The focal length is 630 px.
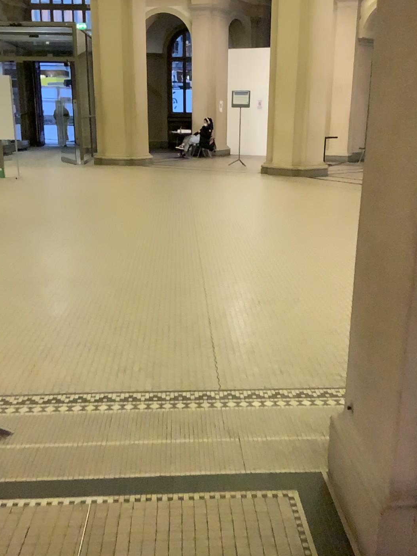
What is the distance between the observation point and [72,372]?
3.43 meters

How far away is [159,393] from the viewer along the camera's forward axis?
320cm

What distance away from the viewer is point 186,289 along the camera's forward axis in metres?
4.90

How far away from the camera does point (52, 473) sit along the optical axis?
2462 millimetres

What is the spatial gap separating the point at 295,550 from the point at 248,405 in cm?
107

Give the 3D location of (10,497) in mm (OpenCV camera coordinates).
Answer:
(-727, 807, 2302)

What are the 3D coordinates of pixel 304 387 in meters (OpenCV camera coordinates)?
(0.50, 0.57, 3.23)

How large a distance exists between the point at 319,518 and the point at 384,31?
161 centimetres

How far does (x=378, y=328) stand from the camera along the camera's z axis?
1973 mm

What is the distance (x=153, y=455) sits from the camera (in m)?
2.61

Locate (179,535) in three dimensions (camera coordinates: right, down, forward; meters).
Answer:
(-0.10, 0.87, 2.10)

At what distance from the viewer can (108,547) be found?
6.68ft

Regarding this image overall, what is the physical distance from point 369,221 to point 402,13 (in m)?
0.62

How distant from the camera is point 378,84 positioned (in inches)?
75.6

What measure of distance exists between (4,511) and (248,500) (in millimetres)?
873

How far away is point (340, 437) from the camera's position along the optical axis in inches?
91.7

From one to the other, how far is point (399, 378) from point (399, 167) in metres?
0.59

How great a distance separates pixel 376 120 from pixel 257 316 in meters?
2.47
